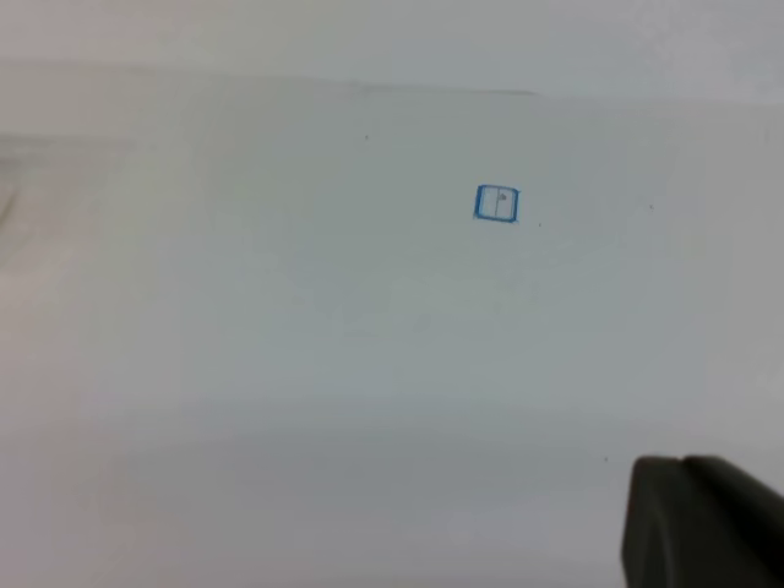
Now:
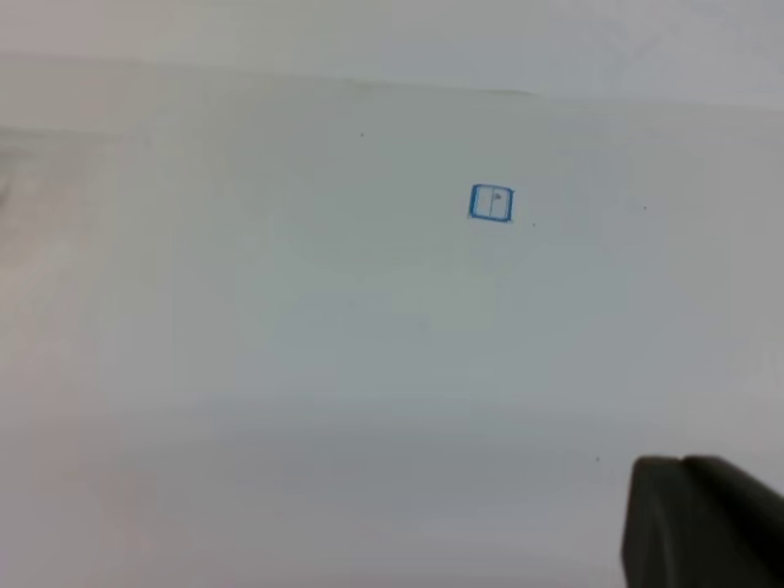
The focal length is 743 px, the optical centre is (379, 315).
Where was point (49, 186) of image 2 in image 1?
[50, 194]
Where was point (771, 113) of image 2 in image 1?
[777, 108]
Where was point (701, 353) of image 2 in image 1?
[711, 353]
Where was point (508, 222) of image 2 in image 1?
[514, 222]
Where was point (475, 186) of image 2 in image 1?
[480, 187]
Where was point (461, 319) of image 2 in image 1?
[466, 321]
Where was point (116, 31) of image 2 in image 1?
[116, 36]
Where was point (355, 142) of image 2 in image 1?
[358, 144]
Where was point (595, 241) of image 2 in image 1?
[602, 241]
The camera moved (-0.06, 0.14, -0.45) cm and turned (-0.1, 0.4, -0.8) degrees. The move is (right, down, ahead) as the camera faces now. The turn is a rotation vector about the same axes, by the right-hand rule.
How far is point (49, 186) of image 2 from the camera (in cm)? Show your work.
In image 1: (50, 194)
Lens distortion: small
With the camera's turn undone = (50, 194) rotated by (0.1, -0.4, 0.8) degrees = (45, 188)
Shift in x = 45 - 49 = -4 px, too small to triangulate
Depth ≈ 40.6 cm
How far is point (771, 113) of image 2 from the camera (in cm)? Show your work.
In image 1: (777, 108)
Lens distortion: small
With the camera's turn undone = (777, 108) rotated by (0.1, -0.4, 0.8) degrees = (773, 113)
Shift in x = 773 - 771 = 2 px, too small to triangulate
Depth ≈ 57.4 cm
